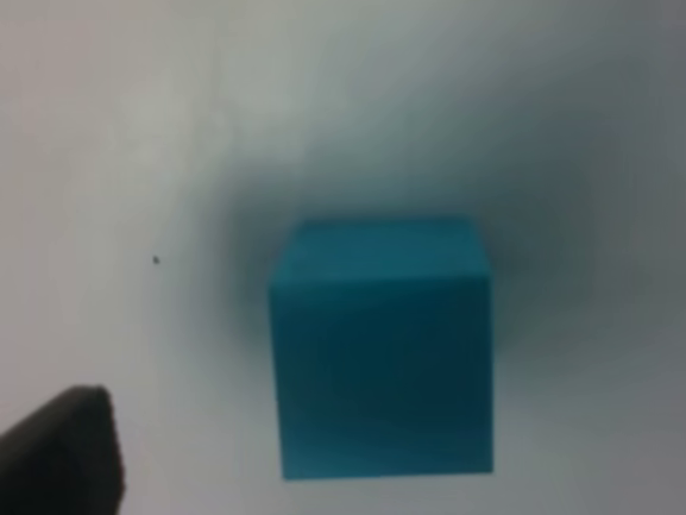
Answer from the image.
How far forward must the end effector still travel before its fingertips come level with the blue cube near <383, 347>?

Roughly 0.009 m.

